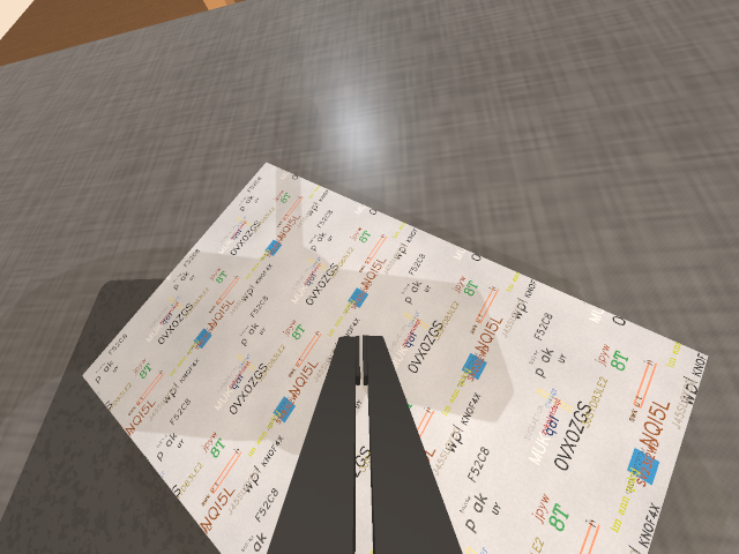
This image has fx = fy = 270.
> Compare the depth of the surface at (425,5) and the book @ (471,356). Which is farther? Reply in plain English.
Of the surface at (425,5) and the book @ (471,356), the camera is farther from the surface at (425,5).
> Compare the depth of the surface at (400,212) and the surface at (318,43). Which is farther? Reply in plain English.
Of the surface at (400,212) and the surface at (318,43), the camera is farther from the surface at (318,43).
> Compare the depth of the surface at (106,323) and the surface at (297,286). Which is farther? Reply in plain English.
Of the surface at (106,323) and the surface at (297,286), the camera is farther from the surface at (106,323).
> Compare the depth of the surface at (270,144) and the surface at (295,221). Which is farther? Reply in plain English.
Of the surface at (270,144) and the surface at (295,221), the camera is farther from the surface at (270,144).
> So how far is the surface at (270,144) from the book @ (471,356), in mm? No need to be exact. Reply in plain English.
The vector from the surface at (270,144) to the book @ (471,356) has a length of 239 mm.
